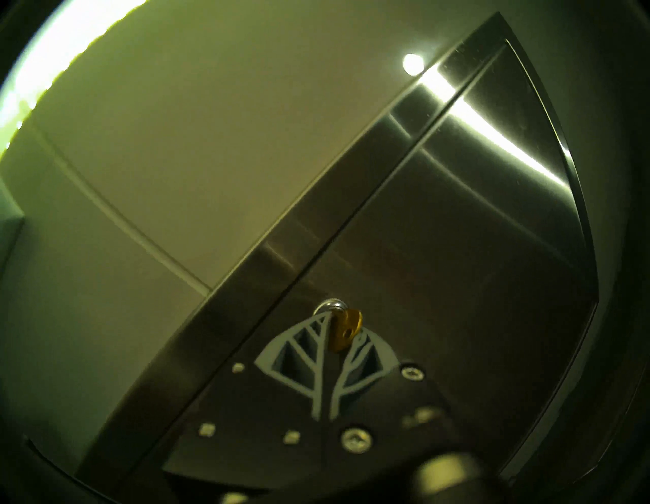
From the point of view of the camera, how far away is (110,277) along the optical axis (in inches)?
3.53

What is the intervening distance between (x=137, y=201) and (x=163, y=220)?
0.013 meters

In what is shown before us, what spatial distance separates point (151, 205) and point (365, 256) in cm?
11.8

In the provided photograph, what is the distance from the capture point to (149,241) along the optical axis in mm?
96

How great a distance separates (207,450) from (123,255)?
0.082m

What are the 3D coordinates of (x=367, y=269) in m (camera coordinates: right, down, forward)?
(0.028, 0.010, 0.158)

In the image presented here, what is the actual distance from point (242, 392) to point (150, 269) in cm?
6.4

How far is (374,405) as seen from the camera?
0.218 feet

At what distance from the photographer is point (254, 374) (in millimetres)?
81

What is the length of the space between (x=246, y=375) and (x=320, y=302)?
71 mm

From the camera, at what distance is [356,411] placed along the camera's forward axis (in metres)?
0.064

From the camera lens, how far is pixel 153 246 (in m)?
0.098

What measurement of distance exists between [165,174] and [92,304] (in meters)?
0.064

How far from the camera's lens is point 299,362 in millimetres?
92

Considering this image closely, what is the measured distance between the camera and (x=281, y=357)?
3.69 inches

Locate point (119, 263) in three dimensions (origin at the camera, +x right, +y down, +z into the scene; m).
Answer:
(-0.084, 0.004, 0.090)

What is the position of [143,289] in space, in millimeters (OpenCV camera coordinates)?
(-76, 15, 96)

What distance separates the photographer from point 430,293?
0.173 metres
